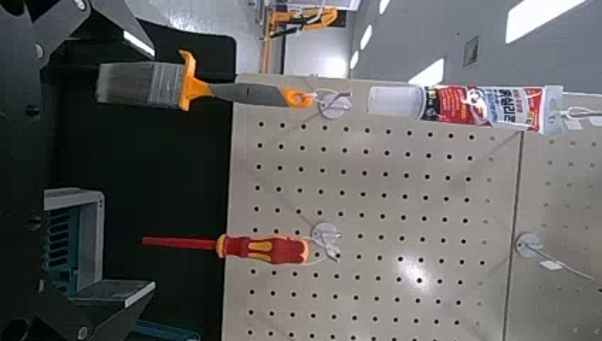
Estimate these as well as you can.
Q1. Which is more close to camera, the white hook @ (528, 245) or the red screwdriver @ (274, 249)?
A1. The red screwdriver.

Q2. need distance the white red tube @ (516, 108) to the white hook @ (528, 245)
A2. 216mm.

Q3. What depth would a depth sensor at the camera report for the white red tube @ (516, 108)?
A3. 322mm.

